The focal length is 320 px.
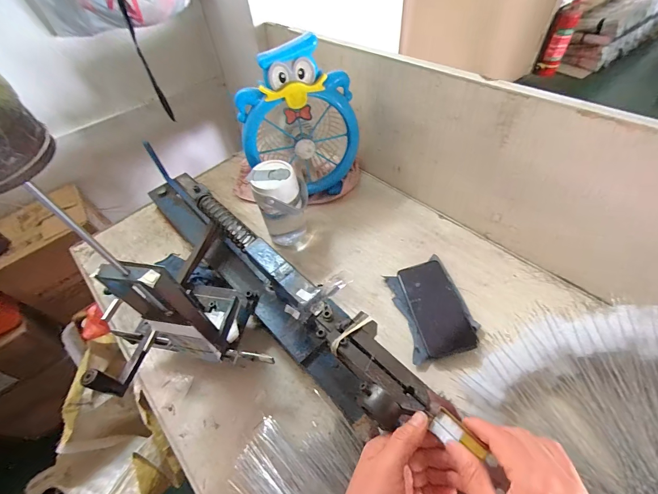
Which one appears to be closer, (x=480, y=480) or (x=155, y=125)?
(x=480, y=480)

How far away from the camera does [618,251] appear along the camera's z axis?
1.483 feet

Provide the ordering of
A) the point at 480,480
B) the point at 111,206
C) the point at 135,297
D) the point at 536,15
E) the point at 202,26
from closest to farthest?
the point at 480,480 → the point at 135,297 → the point at 202,26 → the point at 111,206 → the point at 536,15

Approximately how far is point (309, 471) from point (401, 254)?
37.7 cm

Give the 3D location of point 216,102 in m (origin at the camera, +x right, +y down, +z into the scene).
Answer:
(-0.385, -0.496, 1.084)

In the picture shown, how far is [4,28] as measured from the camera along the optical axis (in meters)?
0.65

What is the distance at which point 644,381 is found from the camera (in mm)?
392

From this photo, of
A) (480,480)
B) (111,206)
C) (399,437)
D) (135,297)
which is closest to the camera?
(480,480)

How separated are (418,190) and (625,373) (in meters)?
0.43

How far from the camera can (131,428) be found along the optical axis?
63.1 cm

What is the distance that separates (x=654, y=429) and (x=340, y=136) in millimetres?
666

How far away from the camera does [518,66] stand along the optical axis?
2.30 meters

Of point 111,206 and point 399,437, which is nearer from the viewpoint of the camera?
point 399,437

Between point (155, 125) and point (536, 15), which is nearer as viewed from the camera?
point (155, 125)

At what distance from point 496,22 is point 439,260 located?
2.03m

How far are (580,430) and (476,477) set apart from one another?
0.26 metres

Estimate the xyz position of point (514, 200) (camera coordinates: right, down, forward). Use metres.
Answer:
(0.308, -0.077, 0.524)

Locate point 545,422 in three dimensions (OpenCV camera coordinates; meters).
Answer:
(0.278, 0.226, 0.406)

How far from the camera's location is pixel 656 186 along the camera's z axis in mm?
380

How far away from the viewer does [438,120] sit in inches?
21.53

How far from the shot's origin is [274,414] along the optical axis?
0.46 m

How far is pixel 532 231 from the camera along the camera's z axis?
1.759 feet

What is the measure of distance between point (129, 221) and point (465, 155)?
73.9cm
